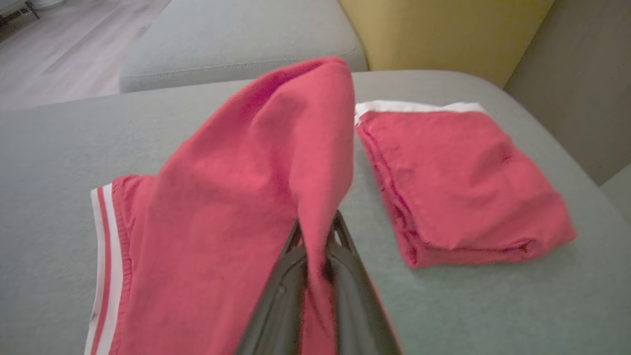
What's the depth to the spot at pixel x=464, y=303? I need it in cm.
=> I'd say 17.9 cm.
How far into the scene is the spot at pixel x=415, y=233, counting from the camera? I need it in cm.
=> It's roughly 18.4 cm from the lens.
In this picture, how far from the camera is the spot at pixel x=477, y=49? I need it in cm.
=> It's roughly 46.1 cm from the lens.
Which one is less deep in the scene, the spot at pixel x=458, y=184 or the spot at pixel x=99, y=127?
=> The spot at pixel x=458, y=184 is closest.
